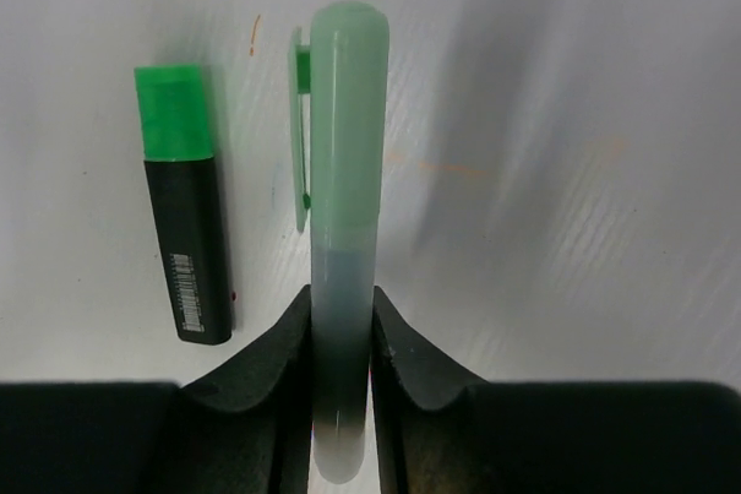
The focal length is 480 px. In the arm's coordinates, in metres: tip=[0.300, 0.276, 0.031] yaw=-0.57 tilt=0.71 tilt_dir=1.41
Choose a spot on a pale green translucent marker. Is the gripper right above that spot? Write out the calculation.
Pale green translucent marker: pixel (342, 69)
Spot straight below the gripper: (362, 275)
Offset right in the picture ≈ 0.021 m, after correcting for the viewing angle (in raw pixels, the point is left of the landing spot)
Offset up in the picture ≈ 0.061 m
Picture right, in the arm's axes = (cos(yaw), sin(yaw)) = (cos(-0.57), sin(-0.57)) = (0.842, -0.540)
Picture up, in the arm's axes = (-sin(yaw), cos(yaw)) = (0.540, 0.842)
Move = offset right * picture right + offset up * picture up = 0.021 * (0.842, -0.540) + 0.061 * (0.540, 0.842) = (0.051, 0.040) m
Goal = tip + move = (0.300, 0.276) + (0.051, 0.040) = (0.351, 0.316) m
Distance to move = sqrt(0.051^2 + 0.040^2) = 0.065 m
Lined up (within 0.02 m)? 0.065 >= 0.02, so no
